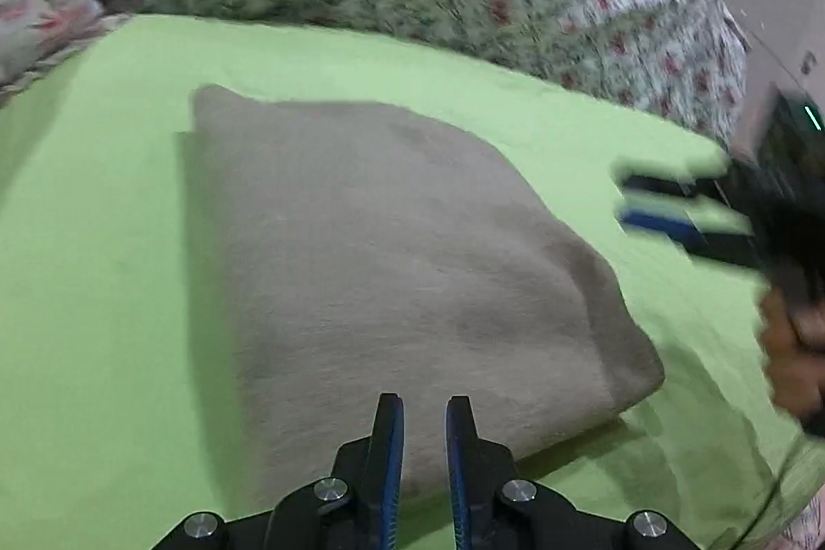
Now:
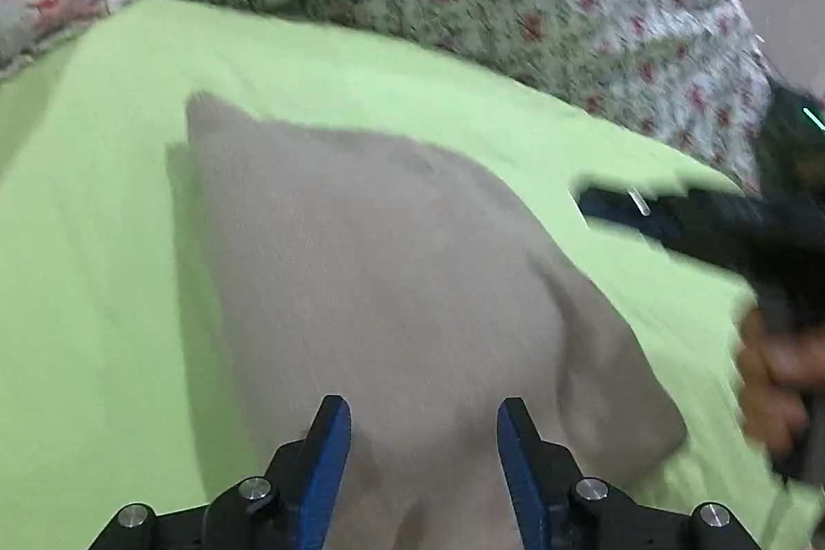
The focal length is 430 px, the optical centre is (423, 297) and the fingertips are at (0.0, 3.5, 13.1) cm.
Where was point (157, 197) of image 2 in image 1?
[163, 182]
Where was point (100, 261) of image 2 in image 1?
[112, 243]
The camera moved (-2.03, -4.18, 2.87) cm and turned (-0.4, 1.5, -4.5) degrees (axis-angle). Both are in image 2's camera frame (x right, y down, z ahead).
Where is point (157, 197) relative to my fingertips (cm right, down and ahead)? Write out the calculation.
Match in image 1: (163, 182)
Lens distortion: too large to triangulate
Depth by eye: about 23.8 cm
Right of the camera: about -17.5 cm
Down from the camera: about -6.6 cm
From the fingertips = (right, down, depth) - fingertips = (-17.5, -6.6, 23.8) - (0.0, 3.5, 13.1) = (-17.5, -10.1, 10.7) cm
Between the fingers? no
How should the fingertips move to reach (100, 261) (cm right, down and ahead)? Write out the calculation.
Match in image 1: (112, 243)
Lens distortion: too large to triangulate
Depth by eye: about 19.6 cm
Right of the camera: about -18.6 cm
Down from the camera: about -2.1 cm
From the fingertips = (right, down, depth) - fingertips = (-18.6, -2.1, 19.6) - (0.0, 3.5, 13.1) = (-18.6, -5.6, 6.5) cm
Between the fingers? no
